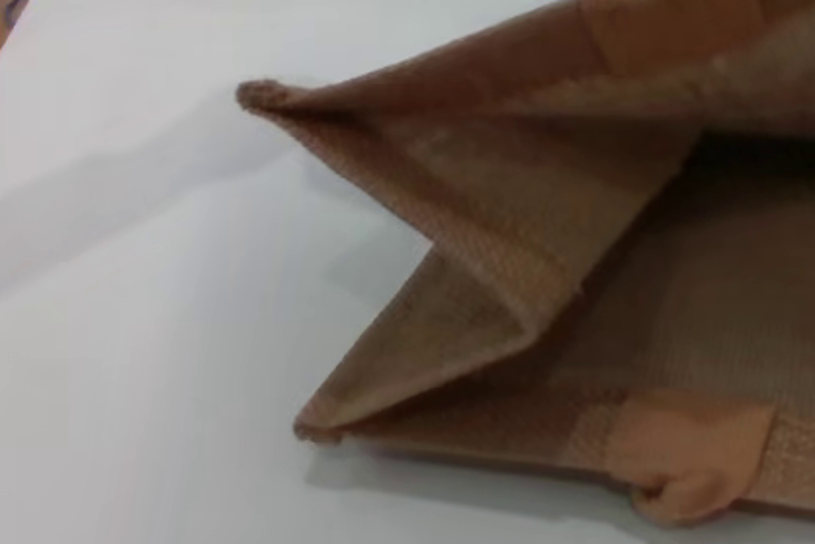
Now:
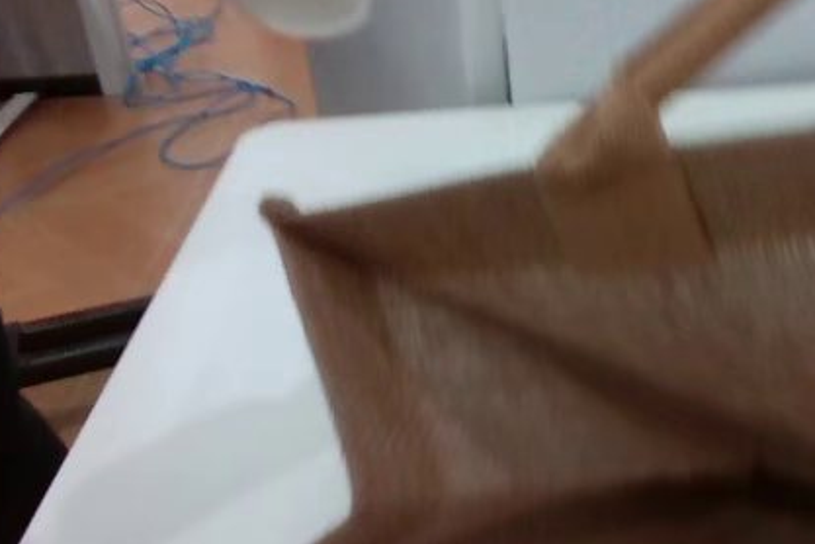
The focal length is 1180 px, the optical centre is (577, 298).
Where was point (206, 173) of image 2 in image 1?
hidden
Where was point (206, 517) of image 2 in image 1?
[69, 272]
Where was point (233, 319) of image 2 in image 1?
[84, 87]
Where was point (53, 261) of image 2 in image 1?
out of view
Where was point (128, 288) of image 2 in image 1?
out of view
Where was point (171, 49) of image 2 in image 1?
out of view
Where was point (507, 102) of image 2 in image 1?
out of view
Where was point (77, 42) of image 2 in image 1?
out of view
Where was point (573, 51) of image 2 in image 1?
out of view
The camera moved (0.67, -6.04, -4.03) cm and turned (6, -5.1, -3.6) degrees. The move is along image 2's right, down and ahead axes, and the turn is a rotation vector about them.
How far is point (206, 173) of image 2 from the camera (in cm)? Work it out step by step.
Same point in image 1: hidden, so can't triangulate
Estimated depth: about 260.3 cm
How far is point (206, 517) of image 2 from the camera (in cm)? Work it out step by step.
Same point in image 1: (69, 272)
Lens distortion: small
Without the rotation = (69, 272) rotated by (-6, 5.1, 3.6) degrees = (187, 367)
Shift in y = 367 - 517 = -150 px
Pixels from centre = 367 - 298 = 69 px
Depth = (focal length * move down - pixels from centre * move ahead) / shift = (1180 * (-6.04) - 69 * (-4.03)) / (-150) = (-7127.2 - (-278.07)) / (-150) = -6849.13 / (-150) = 45.7 cm
